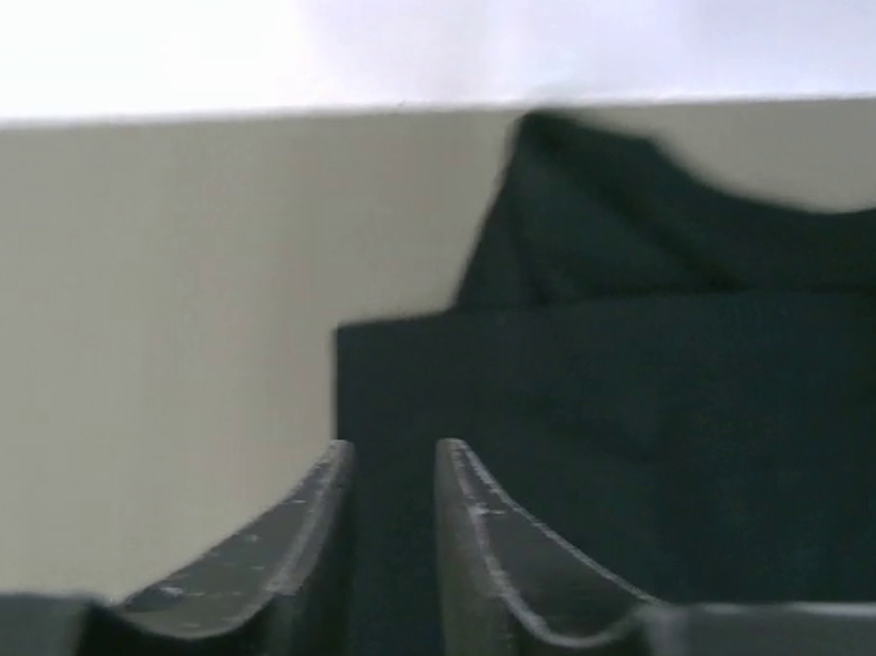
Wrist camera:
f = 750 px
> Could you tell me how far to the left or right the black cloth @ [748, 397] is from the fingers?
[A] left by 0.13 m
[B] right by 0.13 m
[B]
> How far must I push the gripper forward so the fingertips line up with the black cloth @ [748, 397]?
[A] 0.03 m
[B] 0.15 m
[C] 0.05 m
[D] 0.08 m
[D]
